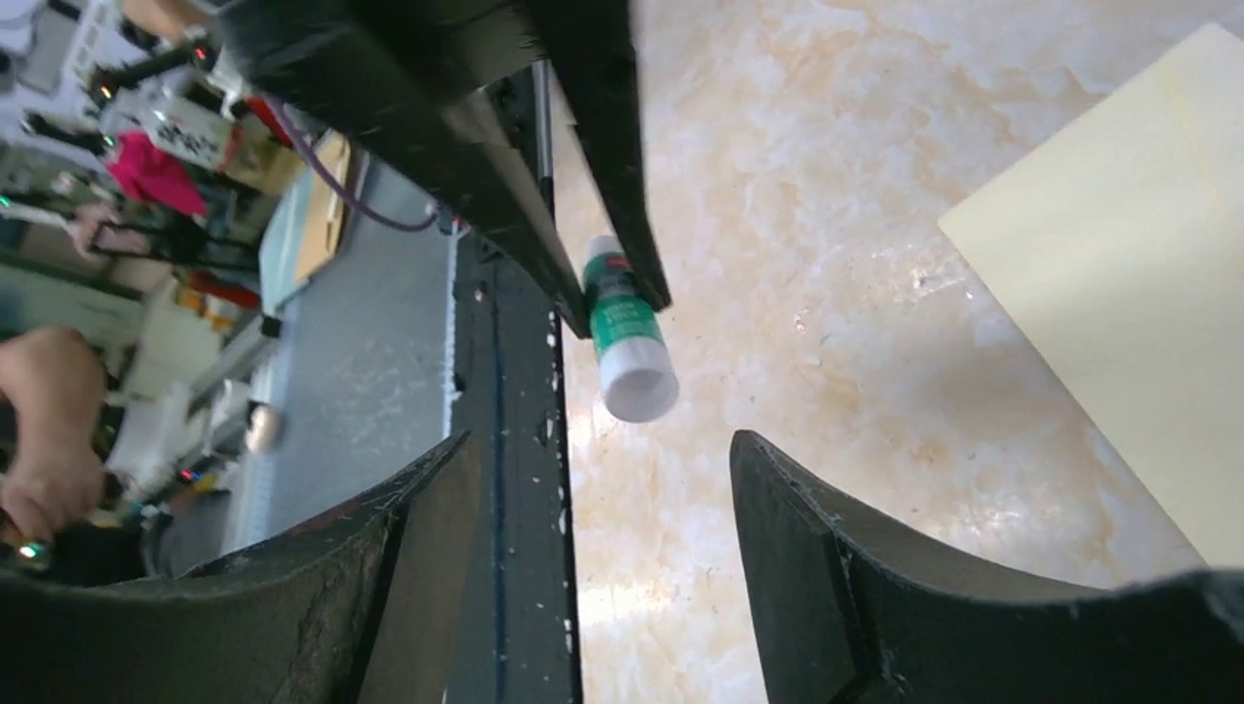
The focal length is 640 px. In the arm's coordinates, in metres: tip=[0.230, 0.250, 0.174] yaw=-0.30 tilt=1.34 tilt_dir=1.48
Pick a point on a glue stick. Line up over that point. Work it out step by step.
Glue stick: pixel (633, 355)
Spot straight below the gripper: (867, 519)
Gap right in the image ~ 0.005 m, after correcting for the viewing angle (in raw pixels, the point is left of the landing spot)
Gap up in the image ~ 0.022 m
Image right, in the arm's axes = (cos(yaw), sin(yaw)) = (cos(-0.30), sin(-0.30)) = (0.955, -0.296)
Image up, in the arm's axes = (-sin(yaw), cos(yaw)) = (0.296, 0.955)
Move = gap right * image right + gap up * image up = 0.005 * (0.955, -0.296) + 0.022 * (0.296, 0.955) = (0.011, 0.020) m
Target = tip + move = (0.230, 0.250) + (0.011, 0.020) = (0.241, 0.270) m
Distance to move = sqrt(0.011**2 + 0.020**2) = 0.023 m
Lined up already (within 0.02 m)? 0.023 >= 0.02, so no
